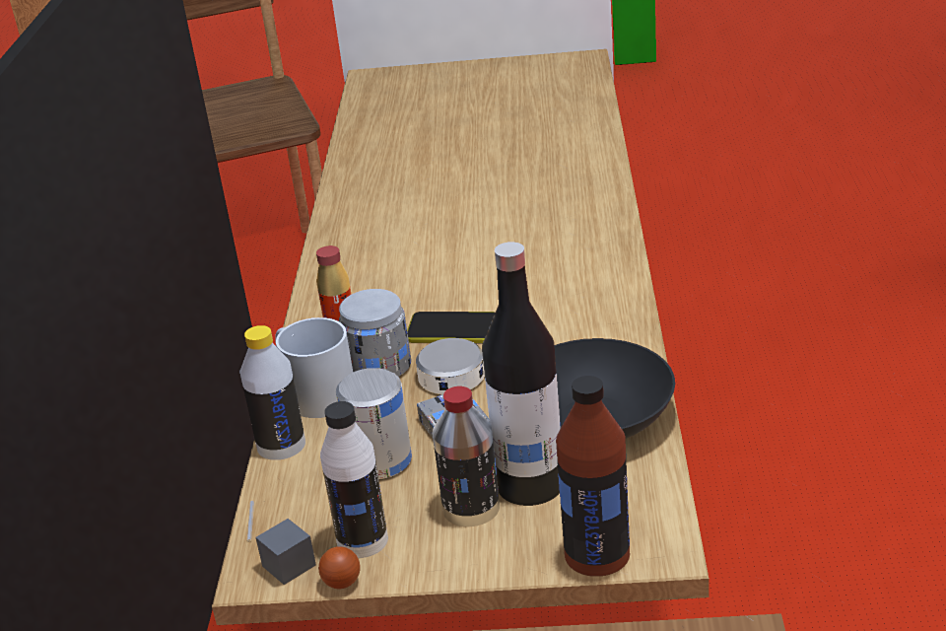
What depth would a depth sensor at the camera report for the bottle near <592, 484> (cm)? about 130 cm
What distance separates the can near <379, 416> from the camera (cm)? about 148 cm
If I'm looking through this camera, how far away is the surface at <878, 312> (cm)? about 313 cm
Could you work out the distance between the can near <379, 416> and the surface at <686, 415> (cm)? about 149 cm
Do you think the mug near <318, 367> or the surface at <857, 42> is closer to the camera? the mug near <318, 367>
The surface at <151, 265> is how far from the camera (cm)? about 226 cm
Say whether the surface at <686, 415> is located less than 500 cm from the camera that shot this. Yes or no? yes
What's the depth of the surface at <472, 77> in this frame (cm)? about 254 cm
